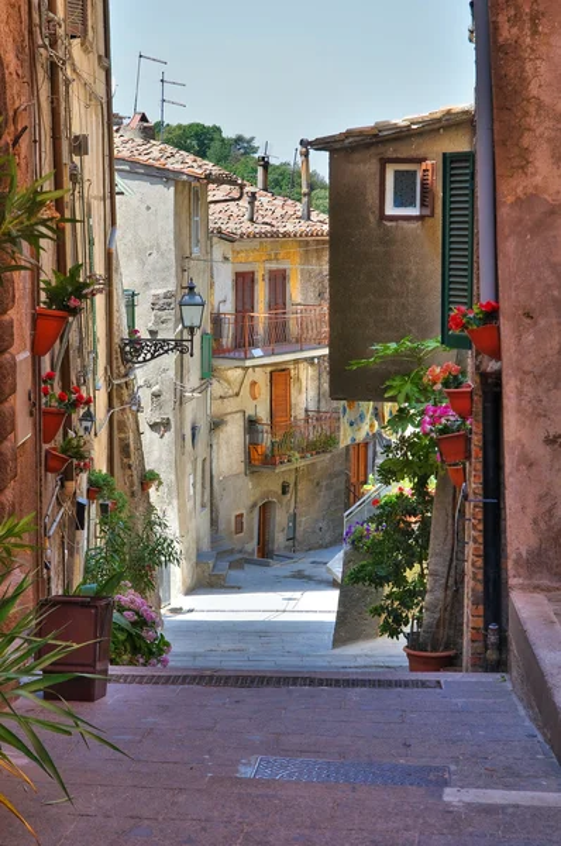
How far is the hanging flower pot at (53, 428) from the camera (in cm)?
1082.0
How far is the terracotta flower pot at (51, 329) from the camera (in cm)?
1011.7
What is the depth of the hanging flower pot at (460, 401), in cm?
1098.4
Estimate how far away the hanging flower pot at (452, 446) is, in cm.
1135.2
